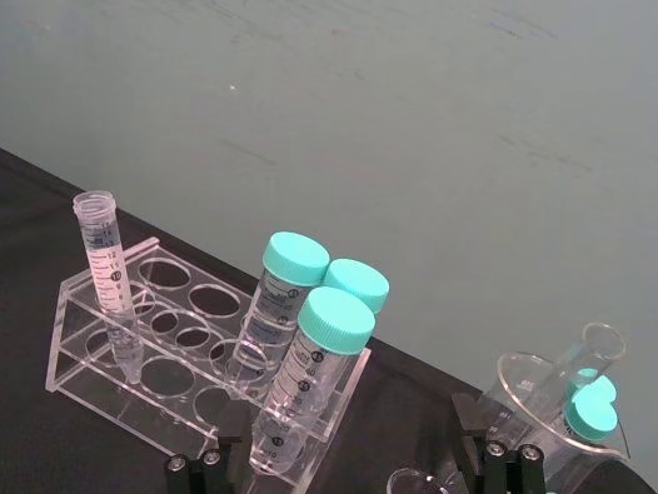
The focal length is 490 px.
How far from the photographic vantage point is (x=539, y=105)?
62.7 centimetres

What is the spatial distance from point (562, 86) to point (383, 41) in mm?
237

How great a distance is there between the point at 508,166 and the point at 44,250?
0.558 meters

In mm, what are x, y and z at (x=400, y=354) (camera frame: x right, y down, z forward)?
(59, 88, 405)

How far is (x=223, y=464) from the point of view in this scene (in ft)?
0.432

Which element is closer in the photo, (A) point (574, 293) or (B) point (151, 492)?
(B) point (151, 492)

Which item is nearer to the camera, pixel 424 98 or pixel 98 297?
pixel 98 297

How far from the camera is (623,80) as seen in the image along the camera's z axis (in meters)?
0.589

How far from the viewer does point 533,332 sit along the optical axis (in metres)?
0.750

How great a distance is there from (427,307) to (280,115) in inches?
14.89

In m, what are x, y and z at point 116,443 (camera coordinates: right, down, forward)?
(-0.124, 0.115, 0.287)

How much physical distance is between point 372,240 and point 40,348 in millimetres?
532

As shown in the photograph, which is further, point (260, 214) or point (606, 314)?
point (260, 214)

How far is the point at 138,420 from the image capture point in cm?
29.8

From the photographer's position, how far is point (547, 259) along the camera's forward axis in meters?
0.698

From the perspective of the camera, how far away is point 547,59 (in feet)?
1.986

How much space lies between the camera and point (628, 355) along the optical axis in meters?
0.712

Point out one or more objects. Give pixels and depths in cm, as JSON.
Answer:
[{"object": "test tube", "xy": [104, 284], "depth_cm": 24.4}]
